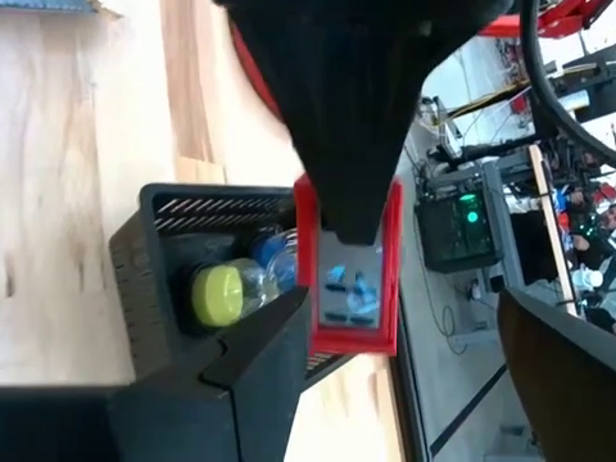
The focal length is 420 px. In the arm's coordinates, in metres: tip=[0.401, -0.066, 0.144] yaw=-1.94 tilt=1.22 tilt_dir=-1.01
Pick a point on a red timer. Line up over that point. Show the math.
Red timer: at (349, 273)
Where the gripper would land: (83, 363)
Offset right in the picture ≈ 0.010 m
Offset up in the picture ≈ 0.018 m
Picture right, in the arm's axes = (cos(yaw), sin(yaw)) = (cos(-1.94), sin(-1.94)) = (-0.361, -0.933)
Picture up, in the arm's axes = (-sin(yaw), cos(yaw)) = (0.933, -0.361)
Move = offset right × picture right + offset up × picture up = 0.010 × (-0.361, -0.933) + 0.018 × (0.933, -0.361) = (0.013, -0.016) m
Target = tip + move = (0.401, -0.066) + (0.013, -0.016) = (0.414, -0.082) m
Length of the move = √(0.013² + (-0.016)²) = 0.021 m
Lined up already (within 0.02 m)? 0.021 ≥ 0.02, so no
